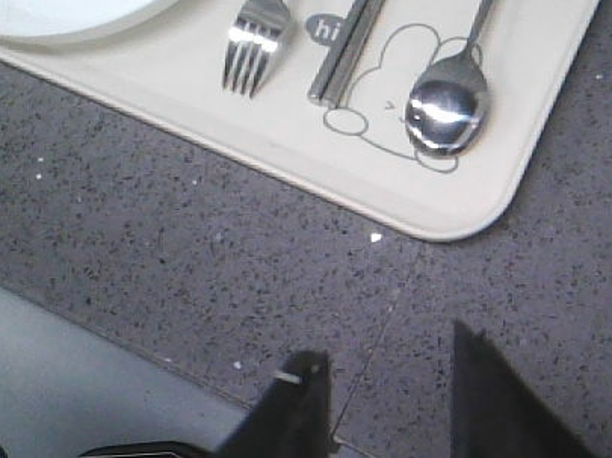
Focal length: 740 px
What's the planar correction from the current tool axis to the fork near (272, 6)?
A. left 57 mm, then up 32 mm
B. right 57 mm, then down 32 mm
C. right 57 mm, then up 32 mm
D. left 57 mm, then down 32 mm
A.
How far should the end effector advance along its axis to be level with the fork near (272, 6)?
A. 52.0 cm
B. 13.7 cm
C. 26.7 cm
C.
